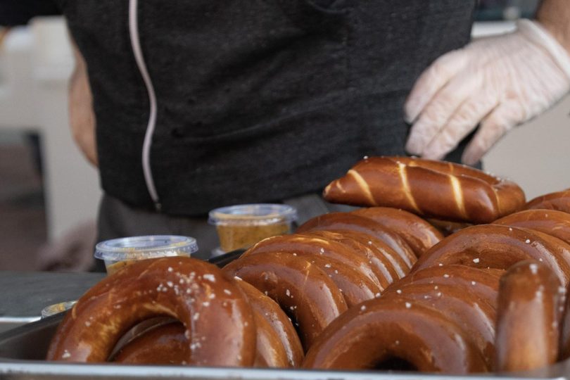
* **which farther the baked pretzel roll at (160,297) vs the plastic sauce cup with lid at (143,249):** the plastic sauce cup with lid
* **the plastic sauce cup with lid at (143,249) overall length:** 8 cm
